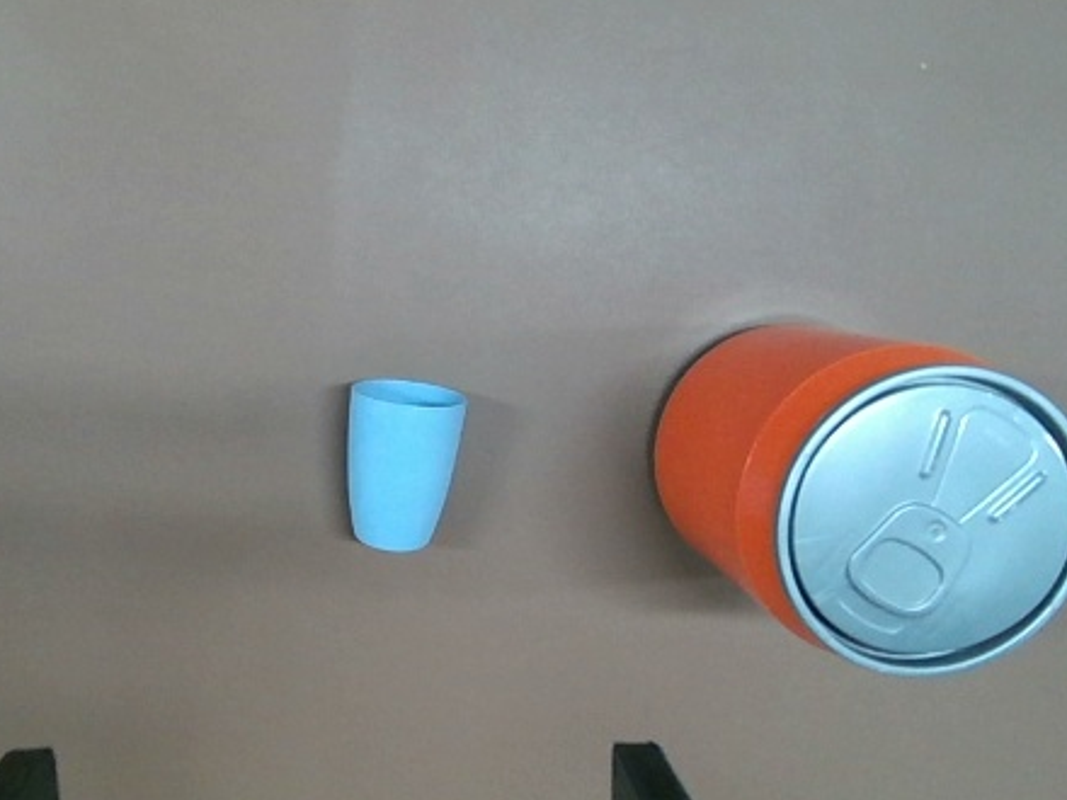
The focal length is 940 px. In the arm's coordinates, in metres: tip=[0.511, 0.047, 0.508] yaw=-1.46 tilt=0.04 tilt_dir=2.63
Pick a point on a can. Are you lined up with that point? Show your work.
Can: at (891, 488)
Where the gripper would land: (389, 410)
Offset right in the picture ~ 0.258 m
Offset up in the picture ~ -0.024 m
Picture right, in the arm's axes = (cos(yaw), sin(yaw)) = (cos(-1.46), sin(-1.46)) = (0.111, -0.994)
Picture up, in the arm's axes = (-sin(yaw), cos(yaw)) = (0.994, 0.111)
Move = offset right * picture right + offset up * picture up = 0.258 * (0.111, -0.994) + (-0.024) * (0.994, 0.111) = (0.005, -0.259) m
Goal = tip + move = (0.511, 0.047) + (0.005, -0.259) = (0.516, -0.212) m
Distance to move = sqrt(0.005**2 + (-0.259)**2) = 0.259 m
Lined up (within 0.02 m)? 0.259 >= 0.02, so no
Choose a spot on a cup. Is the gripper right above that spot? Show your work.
Cup: at (406, 425)
Where the gripper would land: (389, 410)
Offset right in the picture ~ 0.010 m
Offset up in the picture ~ -0.009 m
Picture right, in the arm's axes = (cos(yaw), sin(yaw)) = (cos(-1.46), sin(-1.46)) = (0.111, -0.994)
Picture up, in the arm's axes = (-sin(yaw), cos(yaw)) = (0.994, 0.111)
Move = offset right * picture right + offset up * picture up = 0.010 * (0.111, -0.994) + (-0.009) * (0.994, 0.111) = (-0.008, -0.011) m
Goal = tip + move = (0.511, 0.047) + (-0.008, -0.011) = (0.503, 0.036) m
Distance to move = sqrt((-0.008)**2 + (-0.011)**2) = 0.014 m
Lined up (within 0.02 m)? 0.014 < 0.02, so yes
